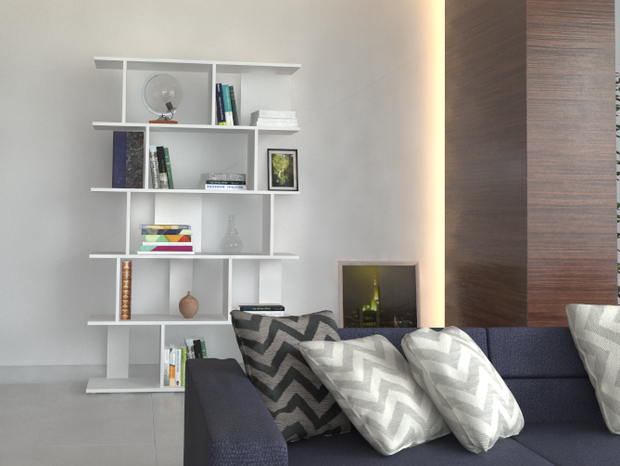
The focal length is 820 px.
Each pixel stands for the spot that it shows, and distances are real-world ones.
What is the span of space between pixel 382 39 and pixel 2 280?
2658 mm

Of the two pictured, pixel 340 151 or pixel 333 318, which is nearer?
pixel 333 318

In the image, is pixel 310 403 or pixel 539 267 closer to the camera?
pixel 310 403

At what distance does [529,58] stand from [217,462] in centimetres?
278

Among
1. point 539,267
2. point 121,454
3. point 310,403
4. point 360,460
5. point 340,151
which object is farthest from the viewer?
point 340,151

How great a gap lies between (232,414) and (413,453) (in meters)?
0.63

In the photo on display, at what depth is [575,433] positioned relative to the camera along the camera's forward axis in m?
2.70

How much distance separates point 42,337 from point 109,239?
2.20 ft

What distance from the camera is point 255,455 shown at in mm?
1838

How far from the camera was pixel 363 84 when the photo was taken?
195 inches

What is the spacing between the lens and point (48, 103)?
15.0 ft

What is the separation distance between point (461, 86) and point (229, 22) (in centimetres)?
141

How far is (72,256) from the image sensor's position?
4639 mm

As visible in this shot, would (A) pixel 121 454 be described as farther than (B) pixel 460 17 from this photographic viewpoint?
No

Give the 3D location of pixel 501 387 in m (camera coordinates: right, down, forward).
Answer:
(0.59, 0.47, 2.63)

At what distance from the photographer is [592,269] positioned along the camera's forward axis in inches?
158

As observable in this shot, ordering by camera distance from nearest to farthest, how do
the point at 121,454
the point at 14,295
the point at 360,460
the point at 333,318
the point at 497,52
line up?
1. the point at 360,460
2. the point at 333,318
3. the point at 121,454
4. the point at 497,52
5. the point at 14,295

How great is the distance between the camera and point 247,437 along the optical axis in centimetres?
186

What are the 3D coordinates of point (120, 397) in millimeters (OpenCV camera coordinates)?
(-1001, 864, 4334)

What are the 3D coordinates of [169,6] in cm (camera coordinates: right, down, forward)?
(-83, -134, 470)

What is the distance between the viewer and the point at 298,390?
8.18 feet

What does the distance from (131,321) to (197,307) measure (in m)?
0.39

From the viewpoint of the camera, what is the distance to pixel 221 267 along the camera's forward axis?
4.82 m
